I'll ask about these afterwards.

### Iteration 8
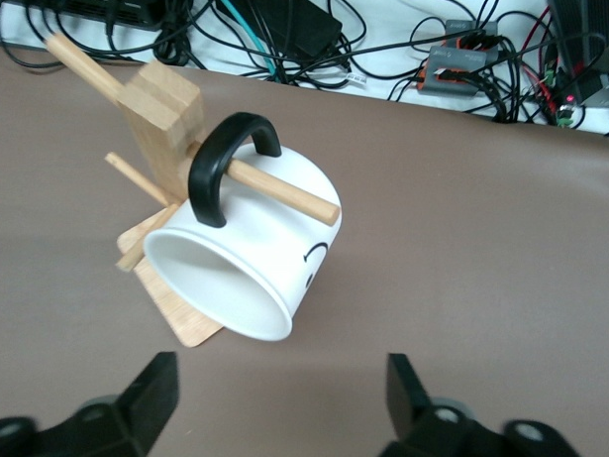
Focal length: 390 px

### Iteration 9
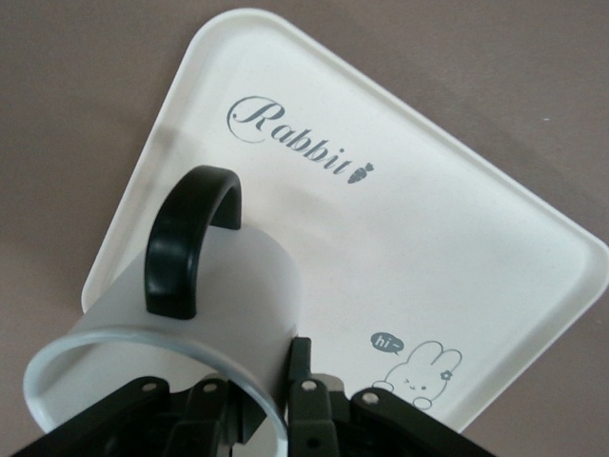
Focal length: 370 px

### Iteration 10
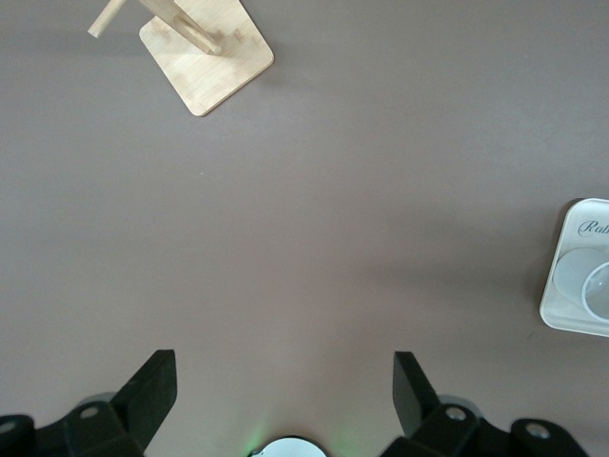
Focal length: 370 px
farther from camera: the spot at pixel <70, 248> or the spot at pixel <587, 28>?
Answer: I'd go with the spot at pixel <70, 248>.
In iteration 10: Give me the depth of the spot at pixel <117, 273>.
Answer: Somewhere near 67.3 cm.
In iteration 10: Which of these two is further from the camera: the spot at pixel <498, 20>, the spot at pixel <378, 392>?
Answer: The spot at pixel <378, 392> lies farther out.
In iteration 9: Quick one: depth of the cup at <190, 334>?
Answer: The depth is 11.5 cm.
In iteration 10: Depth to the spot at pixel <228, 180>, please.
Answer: Roughly 62.3 cm.
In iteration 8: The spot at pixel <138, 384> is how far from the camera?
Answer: 12.4 cm.
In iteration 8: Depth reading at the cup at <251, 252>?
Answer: I'd say 18.6 cm.
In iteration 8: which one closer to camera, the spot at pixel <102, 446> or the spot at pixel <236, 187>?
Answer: The spot at pixel <102, 446> is closest.
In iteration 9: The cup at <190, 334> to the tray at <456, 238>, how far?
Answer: Approximately 18.7 cm.
